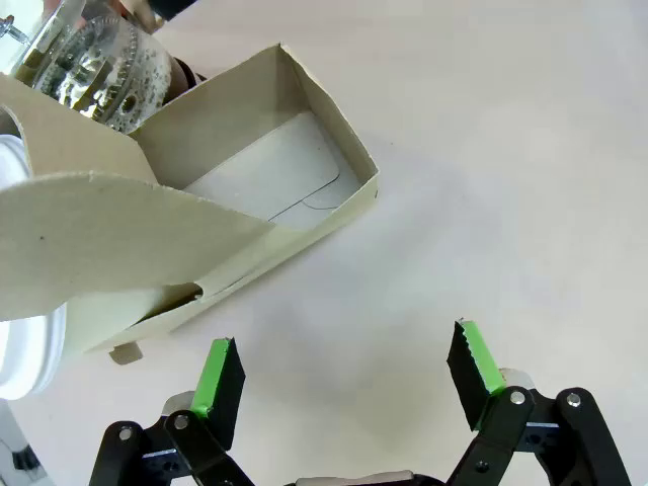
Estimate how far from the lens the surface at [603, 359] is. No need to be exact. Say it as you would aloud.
Eight inches.

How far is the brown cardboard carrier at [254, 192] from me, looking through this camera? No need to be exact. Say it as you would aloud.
Ten inches.

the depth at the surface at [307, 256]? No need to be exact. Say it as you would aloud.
Ten inches.

